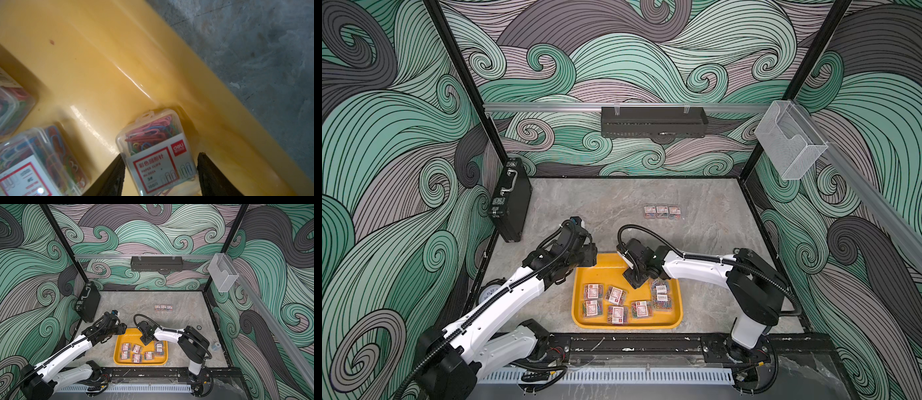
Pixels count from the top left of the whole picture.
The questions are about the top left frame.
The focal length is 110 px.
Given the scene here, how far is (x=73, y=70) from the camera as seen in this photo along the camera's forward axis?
0.331ft

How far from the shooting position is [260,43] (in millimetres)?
113

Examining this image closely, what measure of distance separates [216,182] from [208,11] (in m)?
0.13

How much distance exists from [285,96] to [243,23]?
0.283 ft

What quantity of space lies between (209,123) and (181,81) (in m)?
0.05

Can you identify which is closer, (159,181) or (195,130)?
(159,181)

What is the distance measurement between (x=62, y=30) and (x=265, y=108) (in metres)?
0.21

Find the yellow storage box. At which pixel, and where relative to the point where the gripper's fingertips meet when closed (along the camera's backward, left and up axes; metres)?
[101,59], offset (-0.006, 0.053, 0.083)

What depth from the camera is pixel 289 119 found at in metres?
0.12

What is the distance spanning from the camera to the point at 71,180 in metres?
0.09

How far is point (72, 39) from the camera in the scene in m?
0.10

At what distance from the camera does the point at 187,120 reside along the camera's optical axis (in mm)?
112

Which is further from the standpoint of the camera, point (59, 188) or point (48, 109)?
point (48, 109)

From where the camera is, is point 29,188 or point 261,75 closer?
point 29,188

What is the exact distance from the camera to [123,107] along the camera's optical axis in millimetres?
107

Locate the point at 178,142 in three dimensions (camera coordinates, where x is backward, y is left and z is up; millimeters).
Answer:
(-86, -15, -33)

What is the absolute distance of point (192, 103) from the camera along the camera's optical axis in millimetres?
112

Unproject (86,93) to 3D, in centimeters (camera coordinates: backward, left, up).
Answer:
(-10.4, 6.8, 0.3)
